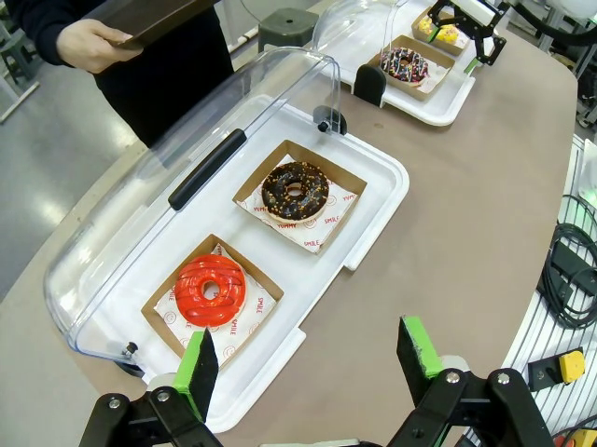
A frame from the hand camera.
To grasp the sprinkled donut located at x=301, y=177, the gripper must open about 9 centimeters.
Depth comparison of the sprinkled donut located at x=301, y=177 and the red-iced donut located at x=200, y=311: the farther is the sprinkled donut.
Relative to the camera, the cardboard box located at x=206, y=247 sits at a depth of 44 centimeters.
